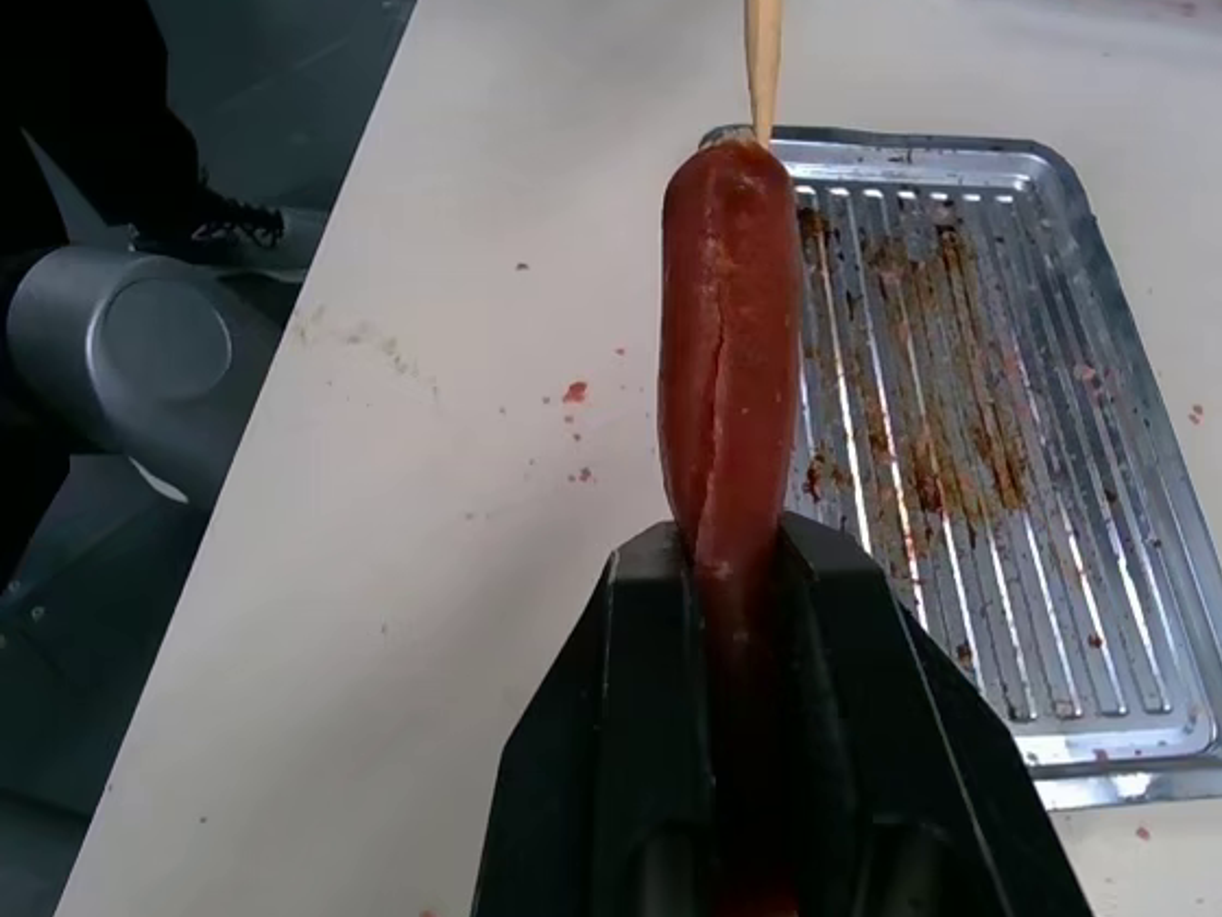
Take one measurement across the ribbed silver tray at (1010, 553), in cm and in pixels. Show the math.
True span ≈ 21.9 cm
Edges: (865, 134), (1097, 805)
Span in pixels = √((1097 − 865)² + (805 − 134)²) = 710 px
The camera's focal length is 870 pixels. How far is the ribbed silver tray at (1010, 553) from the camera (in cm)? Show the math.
Depth = focal length × true span ÷ span in pixels = 870 × 21.9 ÷ 710 = 26.8 cm
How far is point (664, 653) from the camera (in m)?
0.068
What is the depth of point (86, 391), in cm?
35.4
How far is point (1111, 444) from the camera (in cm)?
26.1
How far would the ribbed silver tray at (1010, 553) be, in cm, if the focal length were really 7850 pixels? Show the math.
Depth = focal length × true span ÷ span in pixels = 7850 × 21.9 ÷ 710 = 242.1 cm
